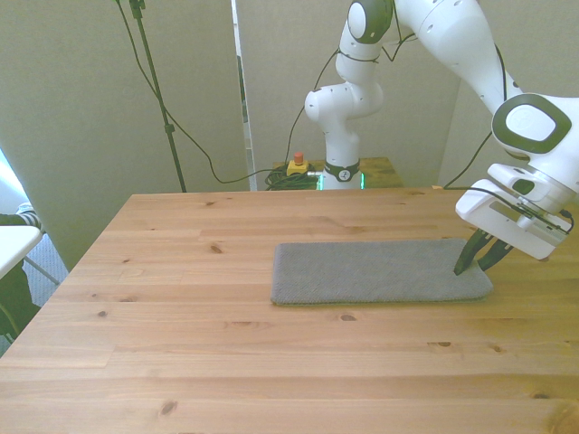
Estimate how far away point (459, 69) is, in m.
0.683
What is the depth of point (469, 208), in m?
0.579
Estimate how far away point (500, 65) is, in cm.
67.3
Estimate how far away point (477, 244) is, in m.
0.621
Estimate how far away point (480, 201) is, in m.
0.570
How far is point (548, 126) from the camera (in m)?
0.535
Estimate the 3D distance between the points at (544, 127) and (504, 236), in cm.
18.6
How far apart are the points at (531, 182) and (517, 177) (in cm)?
2.4
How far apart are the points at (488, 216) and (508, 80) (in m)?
0.287
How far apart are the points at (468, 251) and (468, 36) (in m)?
0.386
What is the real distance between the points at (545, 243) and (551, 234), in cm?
1.8
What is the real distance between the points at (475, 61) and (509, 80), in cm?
7.8
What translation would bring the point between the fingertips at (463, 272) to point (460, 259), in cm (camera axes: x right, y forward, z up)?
-1.1, -1.3, 2.7
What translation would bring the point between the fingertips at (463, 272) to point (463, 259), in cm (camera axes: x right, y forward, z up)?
-1.0, -2.0, 2.8
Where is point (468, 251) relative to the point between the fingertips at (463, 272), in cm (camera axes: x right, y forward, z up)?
-0.5, -2.7, 4.2
